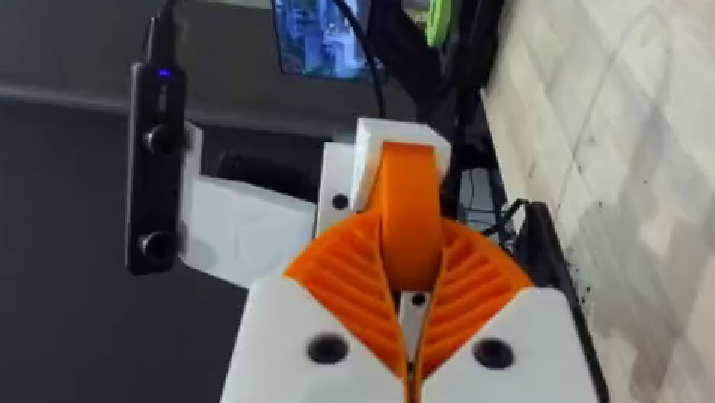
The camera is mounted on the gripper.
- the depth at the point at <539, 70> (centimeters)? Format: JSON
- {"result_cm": 54.5}
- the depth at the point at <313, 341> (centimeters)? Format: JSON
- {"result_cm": 14.3}
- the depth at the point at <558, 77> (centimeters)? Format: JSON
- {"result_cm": 49.2}
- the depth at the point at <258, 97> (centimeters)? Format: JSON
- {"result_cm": 337.9}
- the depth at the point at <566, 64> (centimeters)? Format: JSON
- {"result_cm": 48.0}
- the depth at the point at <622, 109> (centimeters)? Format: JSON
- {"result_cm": 37.3}
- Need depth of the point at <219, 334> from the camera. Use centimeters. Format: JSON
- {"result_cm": 232.8}
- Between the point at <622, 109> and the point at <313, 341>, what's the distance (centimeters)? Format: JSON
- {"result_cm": 31.9}
